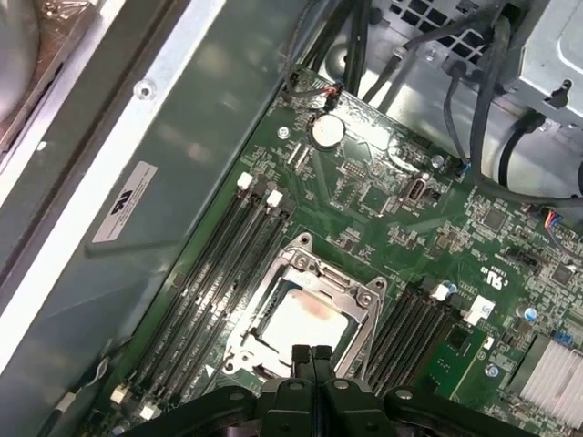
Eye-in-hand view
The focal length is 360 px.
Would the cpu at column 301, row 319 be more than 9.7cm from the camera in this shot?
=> Yes
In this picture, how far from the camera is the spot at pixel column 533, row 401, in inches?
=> 8.8in
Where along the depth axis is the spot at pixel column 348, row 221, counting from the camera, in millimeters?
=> 231mm
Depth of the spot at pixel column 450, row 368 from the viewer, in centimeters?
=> 20.8cm
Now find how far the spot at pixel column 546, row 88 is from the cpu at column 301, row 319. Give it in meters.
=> 0.170m
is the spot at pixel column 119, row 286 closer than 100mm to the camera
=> No
